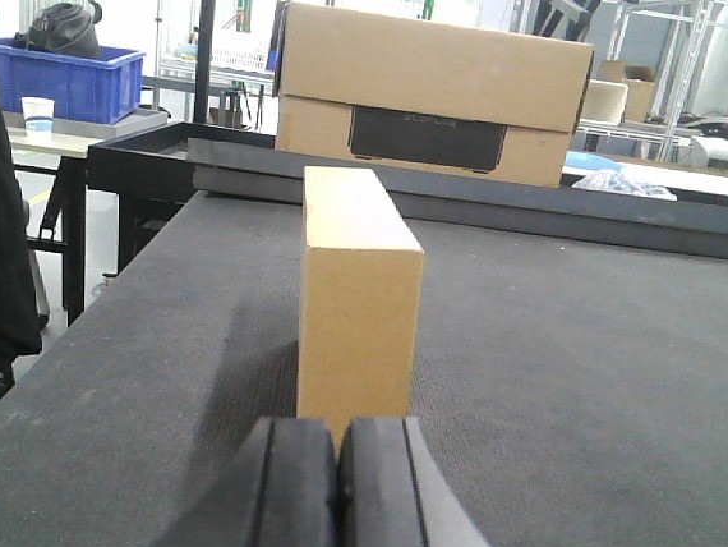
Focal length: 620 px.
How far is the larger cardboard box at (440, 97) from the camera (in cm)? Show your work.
Physical size ≈ 47.8 cm
Edges: (277, 75), (579, 116)
Apparent size = √((579 − 277)² + (116 − 75)²) = 305 px
Distance from the camera = focal length × physical size / apparent size = 620 × 47.8 / 305 = 97.2 cm
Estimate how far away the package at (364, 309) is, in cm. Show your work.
Physical size ≈ 5.6 cm
Edges: (301, 307), (418, 311)
Apparent size = √((418 − 301)² + (311 − 307)²) = 117 px
Distance from the camera = focal length × physical size / apparent size = 620 × 5.6 / 117 = 29.7 cm
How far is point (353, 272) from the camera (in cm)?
28.6
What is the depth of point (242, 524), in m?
0.082
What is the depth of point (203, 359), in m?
0.487
